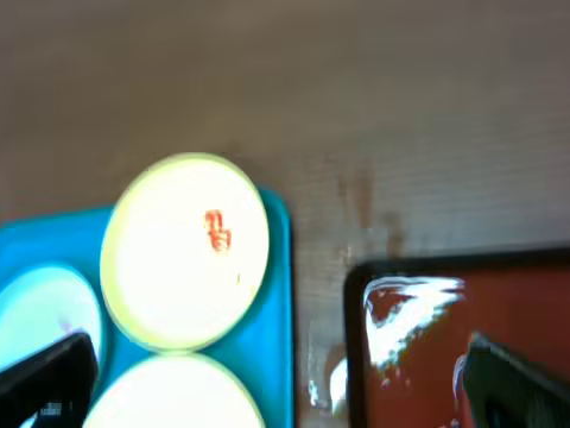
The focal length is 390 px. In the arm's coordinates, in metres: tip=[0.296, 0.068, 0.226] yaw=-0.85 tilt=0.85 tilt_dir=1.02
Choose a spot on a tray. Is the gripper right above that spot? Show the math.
Tray: pixel (276, 309)
Where the gripper would land: (373, 360)
Gap right in the picture ≈ -0.082 m
Gap up in the picture ≈ 0.043 m
Picture right, in the arm's axes = (cos(yaw), sin(yaw)) = (cos(-0.85), sin(-0.85)) = (0.660, -0.751)
Picture up, in the arm's axes = (-sin(yaw), cos(yaw)) = (0.751, 0.660)
Move = gap right × picture right + gap up × picture up = -0.082 × (0.660, -0.751) + 0.043 × (0.751, 0.660) = (-0.022, 0.090) m
Goal = tip + move = (0.296, 0.068) + (-0.022, 0.090) = (0.274, 0.158) m
Length of the move = √((-0.022)² + 0.090²) = 0.093 m
Lined up (within 0.02 m)? 0.093 ≥ 0.02, so no
